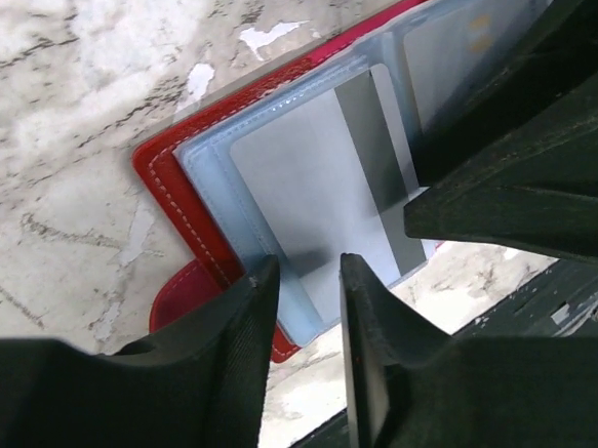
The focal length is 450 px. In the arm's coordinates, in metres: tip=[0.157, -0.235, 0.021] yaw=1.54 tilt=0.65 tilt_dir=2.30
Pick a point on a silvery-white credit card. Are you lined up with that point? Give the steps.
Silvery-white credit card: at (300, 168)
Spot straight below the gripper: (305, 258)
Error right in the picture ~ -0.001 m
Error up in the picture ~ 0.033 m
Picture right, in the arm's axes = (cos(yaw), sin(yaw)) = (cos(1.54), sin(1.54)) = (0.031, 1.000)
Picture up, in the arm's axes = (-sin(yaw), cos(yaw)) = (-1.000, 0.031)
Move = error right * picture right + error up * picture up = -0.001 * (0.031, 1.000) + 0.033 * (-1.000, 0.031) = (-0.033, 0.000) m
New position = tip + move = (0.157, -0.235) + (-0.033, 0.000) = (0.124, -0.235) m
Length of the move = sqrt((-0.033)**2 + 0.000**2) = 0.033 m
Lined up (within 0.02 m)? 0.033 >= 0.02, so no
